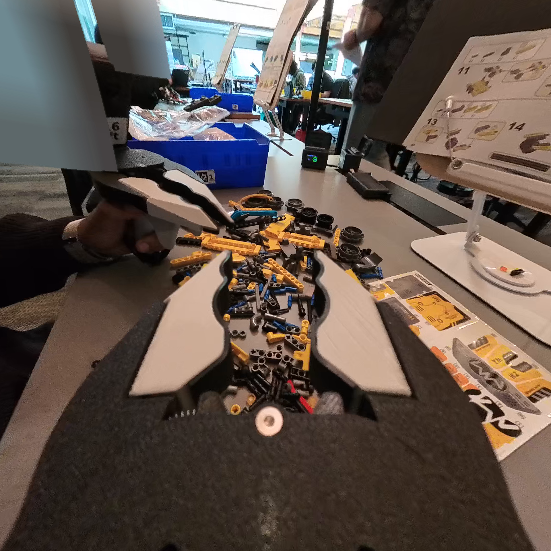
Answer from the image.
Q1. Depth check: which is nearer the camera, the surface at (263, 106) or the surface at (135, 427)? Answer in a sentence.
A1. The surface at (135, 427) is closer to the camera.

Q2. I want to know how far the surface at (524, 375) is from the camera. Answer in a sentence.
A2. The camera is 22.4 cm from the surface at (524, 375).

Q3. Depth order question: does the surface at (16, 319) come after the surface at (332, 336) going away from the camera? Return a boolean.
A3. True

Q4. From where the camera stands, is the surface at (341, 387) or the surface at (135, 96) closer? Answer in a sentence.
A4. That's the surface at (341, 387).

